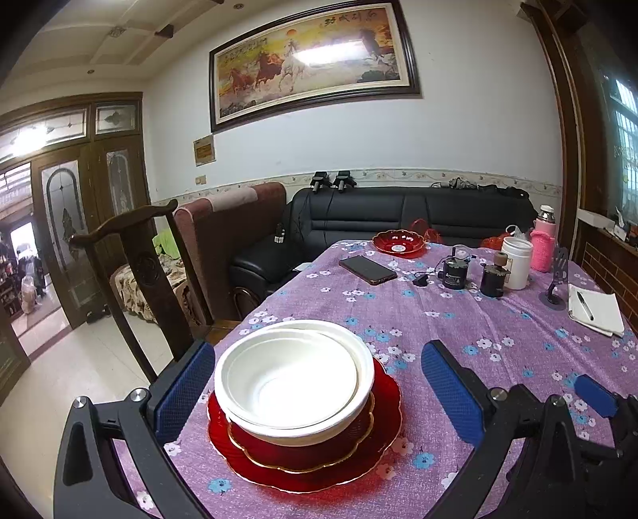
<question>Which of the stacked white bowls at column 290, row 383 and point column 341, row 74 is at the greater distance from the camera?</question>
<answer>Point column 341, row 74.</answer>
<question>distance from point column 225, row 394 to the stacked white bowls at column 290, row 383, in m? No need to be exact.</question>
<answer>Approx. 0.09 meters.</answer>
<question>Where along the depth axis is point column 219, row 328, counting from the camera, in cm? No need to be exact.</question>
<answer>Approx. 89 centimeters.</answer>
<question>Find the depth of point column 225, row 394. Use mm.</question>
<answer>Approx. 180 millimeters.</answer>
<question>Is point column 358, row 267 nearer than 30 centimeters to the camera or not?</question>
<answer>No.</answer>
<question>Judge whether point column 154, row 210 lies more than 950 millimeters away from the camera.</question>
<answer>No.</answer>
